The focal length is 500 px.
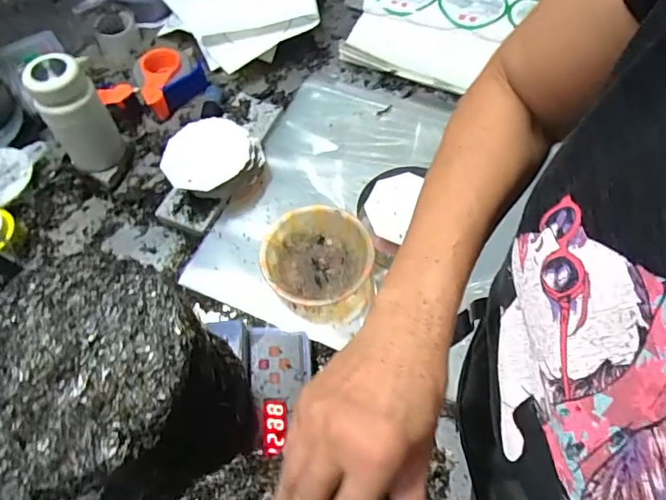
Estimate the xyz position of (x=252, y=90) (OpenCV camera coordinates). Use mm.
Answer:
(-176, -352, 1098)

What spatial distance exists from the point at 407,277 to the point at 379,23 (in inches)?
39.60

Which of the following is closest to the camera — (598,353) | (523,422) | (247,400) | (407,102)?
(598,353)

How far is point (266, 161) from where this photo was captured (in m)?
0.961

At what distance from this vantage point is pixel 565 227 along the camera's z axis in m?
0.251

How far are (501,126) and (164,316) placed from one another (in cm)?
29.3

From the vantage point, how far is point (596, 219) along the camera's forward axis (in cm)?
23.1

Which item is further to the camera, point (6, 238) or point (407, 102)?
point (407, 102)

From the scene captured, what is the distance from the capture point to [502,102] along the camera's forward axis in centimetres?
36.2

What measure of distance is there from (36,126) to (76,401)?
2.953 ft

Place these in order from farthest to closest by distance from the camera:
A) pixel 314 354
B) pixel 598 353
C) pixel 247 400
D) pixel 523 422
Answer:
1. pixel 314 354
2. pixel 247 400
3. pixel 523 422
4. pixel 598 353

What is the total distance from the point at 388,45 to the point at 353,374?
1.006m

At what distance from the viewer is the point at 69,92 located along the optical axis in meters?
0.825

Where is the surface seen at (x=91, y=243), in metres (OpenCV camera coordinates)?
(-0.449, -0.011, 0.928)

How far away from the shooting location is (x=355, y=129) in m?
1.032

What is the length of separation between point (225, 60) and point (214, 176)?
40.5 cm

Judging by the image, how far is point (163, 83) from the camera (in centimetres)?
104.2

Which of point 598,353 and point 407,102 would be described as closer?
point 598,353

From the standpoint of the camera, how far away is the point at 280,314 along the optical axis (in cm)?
83.2

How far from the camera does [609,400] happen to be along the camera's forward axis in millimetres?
224

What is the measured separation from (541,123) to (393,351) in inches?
8.13

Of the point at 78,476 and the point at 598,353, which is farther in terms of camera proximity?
the point at 78,476

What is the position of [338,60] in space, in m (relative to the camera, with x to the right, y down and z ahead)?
(0.012, -0.435, 1.146)
